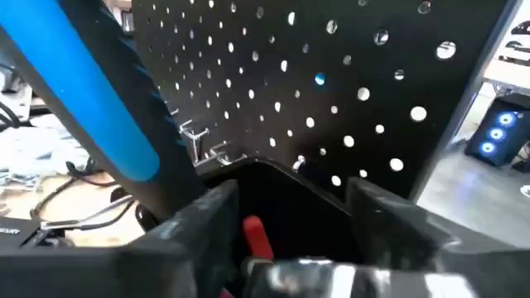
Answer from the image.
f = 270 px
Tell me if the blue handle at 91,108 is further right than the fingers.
No.
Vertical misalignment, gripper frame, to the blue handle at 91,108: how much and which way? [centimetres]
Up 3.7 centimetres.
